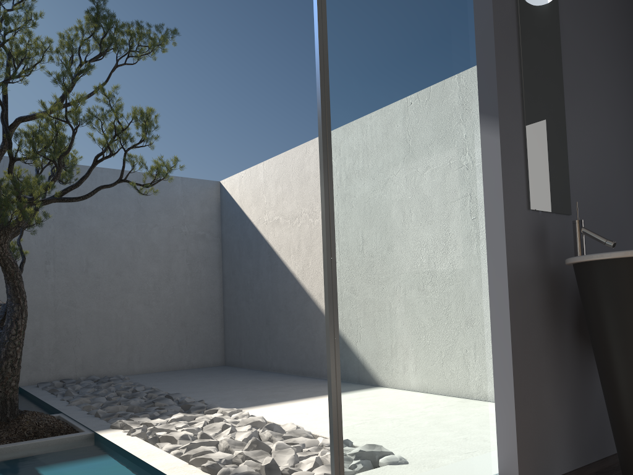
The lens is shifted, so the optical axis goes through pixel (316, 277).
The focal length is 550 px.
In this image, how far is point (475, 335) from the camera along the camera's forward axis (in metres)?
2.38

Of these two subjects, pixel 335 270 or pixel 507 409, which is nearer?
pixel 335 270

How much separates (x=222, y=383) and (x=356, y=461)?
4327mm

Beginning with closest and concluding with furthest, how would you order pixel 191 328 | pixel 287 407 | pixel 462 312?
pixel 462 312
pixel 287 407
pixel 191 328

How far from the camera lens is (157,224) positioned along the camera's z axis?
7.63 m

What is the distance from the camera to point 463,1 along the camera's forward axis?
2.49m

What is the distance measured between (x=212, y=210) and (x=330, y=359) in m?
6.58

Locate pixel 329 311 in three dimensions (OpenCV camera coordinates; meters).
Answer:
(0.05, 0.12, 1.90)

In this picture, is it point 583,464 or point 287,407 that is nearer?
point 583,464

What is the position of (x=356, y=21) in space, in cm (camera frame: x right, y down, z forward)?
(15, -97, 208)

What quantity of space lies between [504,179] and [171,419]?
2.87 m

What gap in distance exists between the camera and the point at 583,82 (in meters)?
2.86

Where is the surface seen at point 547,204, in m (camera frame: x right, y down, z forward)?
(1.08, -0.34, 2.56)

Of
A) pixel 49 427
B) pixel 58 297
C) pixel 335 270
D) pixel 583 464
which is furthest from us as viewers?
pixel 58 297

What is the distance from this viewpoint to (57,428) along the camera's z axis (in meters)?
3.89

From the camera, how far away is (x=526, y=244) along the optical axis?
2452mm

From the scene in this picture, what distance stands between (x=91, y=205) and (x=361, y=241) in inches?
237

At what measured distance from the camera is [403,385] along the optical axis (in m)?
2.10

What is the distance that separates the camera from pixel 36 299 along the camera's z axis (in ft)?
21.8

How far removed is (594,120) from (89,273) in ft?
20.0

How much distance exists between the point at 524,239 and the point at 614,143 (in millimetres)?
1090

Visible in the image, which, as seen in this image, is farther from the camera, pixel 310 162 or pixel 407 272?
pixel 310 162

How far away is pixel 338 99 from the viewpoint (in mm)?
2000
